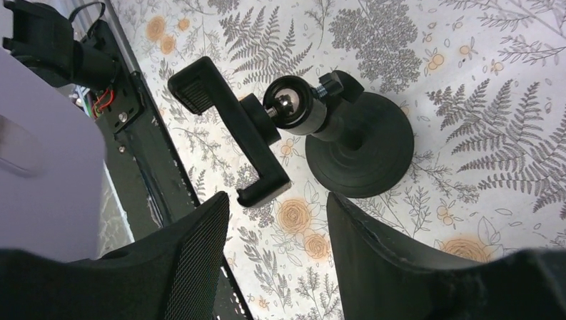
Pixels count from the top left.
Compute the depth of the point at column 432, row 129 in camera coordinates.
Approx. 30.7 centimeters

how much deeper in the frame is the point at column 524, row 59 than the point at column 37, row 92
Approx. 17.0 centimeters

quick q: the point at column 448, row 238 under 10 centimeters from the cam?
No

Nearer to camera: the point at column 364, row 122, or the point at column 285, row 41?
The point at column 364, row 122

what depth is the point at column 418, row 177 at
Approx. 30.8 centimeters

Could you tell me how far apart the point at column 524, row 59 and the point at column 418, row 177 really are?
Approx. 14.1 centimeters

